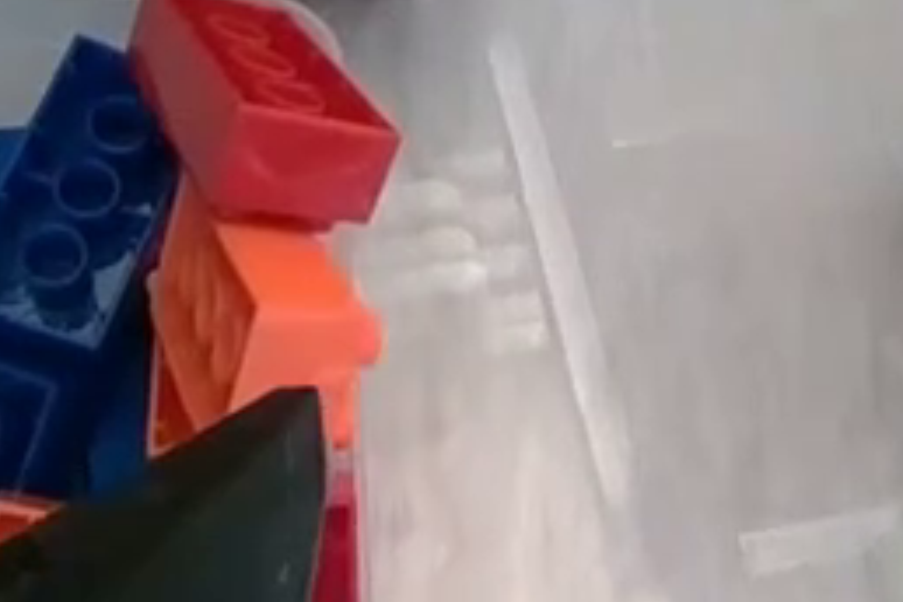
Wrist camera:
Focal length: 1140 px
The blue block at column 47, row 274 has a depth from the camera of 230 millimeters.
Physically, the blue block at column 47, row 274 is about 56 millimeters in length.
